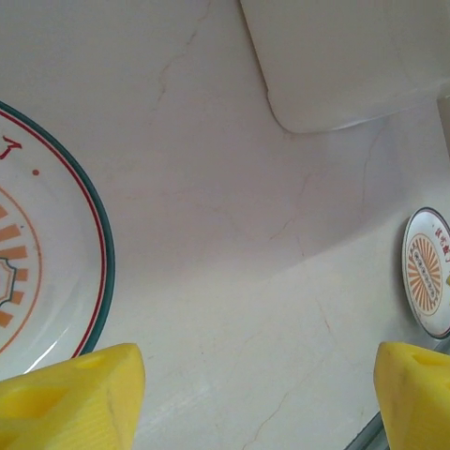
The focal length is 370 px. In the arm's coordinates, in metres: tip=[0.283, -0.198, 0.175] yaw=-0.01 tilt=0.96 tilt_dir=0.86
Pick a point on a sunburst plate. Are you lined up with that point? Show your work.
Sunburst plate: pixel (8, 253)
Spot straight below the gripper: (78, 335)
Error right in the image ~ -0.035 m
Error up in the image ~ 0.043 m
Image right, in the arm's axes = (cos(yaw), sin(yaw)) = (cos(-0.01), sin(-0.01)) = (1.000, -0.010)
Image up, in the arm's axes = (-sin(yaw), cos(yaw)) = (0.010, 1.000)
Move = error right * image right + error up * image up = -0.035 * (1.000, -0.010) + 0.043 * (0.010, 1.000) = (-0.035, 0.043) m
Goal = tip + move = (0.283, -0.198) + (-0.035, 0.043) = (0.248, -0.155) m
Length of the move = sqrt((-0.035)**2 + 0.043**2) = 0.055 m
Lined up (within 0.02 m)? 0.055 >= 0.02, so no
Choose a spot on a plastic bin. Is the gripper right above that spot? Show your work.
Plastic bin: pixel (365, 65)
Spot straight below the gripper: (78, 335)
Error right in the image ~ 0.154 m
Error up in the image ~ 0.189 m
Image right, in the arm's axes = (cos(yaw), sin(yaw)) = (cos(-0.01), sin(-0.01)) = (1.000, -0.010)
Image up, in the arm's axes = (-sin(yaw), cos(yaw)) = (0.010, 1.000)
Move = error right * image right + error up * image up = 0.154 * (1.000, -0.010) + 0.189 * (0.010, 1.000) = (0.156, 0.187) m
Goal = tip + move = (0.283, -0.198) + (0.156, 0.187) = (0.439, -0.011) m
Length of the move = sqrt(0.156**2 + 0.187**2) = 0.244 m
Lined up (within 0.02 m)? 0.244 >= 0.02, so no
